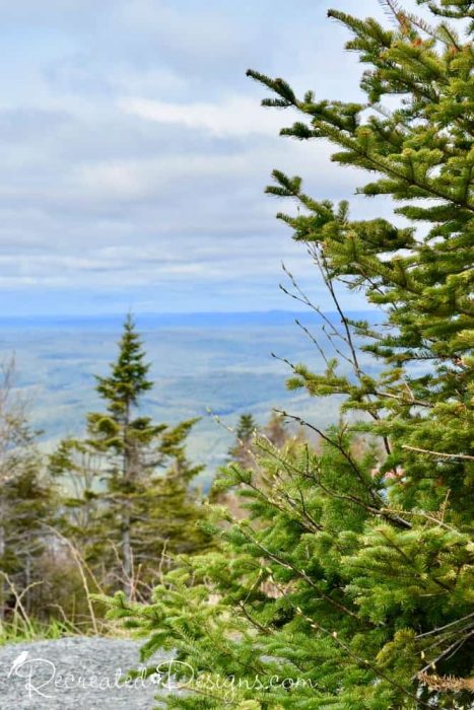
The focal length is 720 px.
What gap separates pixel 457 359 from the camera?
11.3 ft

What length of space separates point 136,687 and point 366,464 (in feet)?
14.3

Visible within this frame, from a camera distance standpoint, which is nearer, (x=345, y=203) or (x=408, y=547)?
(x=408, y=547)

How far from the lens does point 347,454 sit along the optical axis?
332 cm

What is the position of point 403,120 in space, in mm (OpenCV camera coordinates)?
(908, -1282, 3916)

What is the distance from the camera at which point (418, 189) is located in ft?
9.93

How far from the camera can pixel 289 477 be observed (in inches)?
143

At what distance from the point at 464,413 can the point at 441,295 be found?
19.5 inches

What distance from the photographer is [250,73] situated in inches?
133

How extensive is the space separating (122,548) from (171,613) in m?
30.5

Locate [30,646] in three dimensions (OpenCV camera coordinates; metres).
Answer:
(-2.22, 3.15, 7.74)

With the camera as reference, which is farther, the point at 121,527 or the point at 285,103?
the point at 121,527

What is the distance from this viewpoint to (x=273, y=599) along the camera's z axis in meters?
3.79

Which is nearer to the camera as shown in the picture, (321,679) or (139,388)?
(321,679)

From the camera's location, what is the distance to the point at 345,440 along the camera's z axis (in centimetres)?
336

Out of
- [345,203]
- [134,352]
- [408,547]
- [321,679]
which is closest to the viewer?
[408,547]

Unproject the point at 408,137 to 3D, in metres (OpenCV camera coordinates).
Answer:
(0.85, -1.08, 3.56)

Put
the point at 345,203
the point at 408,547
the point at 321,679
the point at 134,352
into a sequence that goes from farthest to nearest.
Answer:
the point at 134,352, the point at 345,203, the point at 321,679, the point at 408,547

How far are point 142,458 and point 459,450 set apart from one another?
30.7m

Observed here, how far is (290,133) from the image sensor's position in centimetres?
369

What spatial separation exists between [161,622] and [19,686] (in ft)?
12.4

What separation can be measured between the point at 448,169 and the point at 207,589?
2567 millimetres

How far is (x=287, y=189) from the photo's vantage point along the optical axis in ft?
12.7
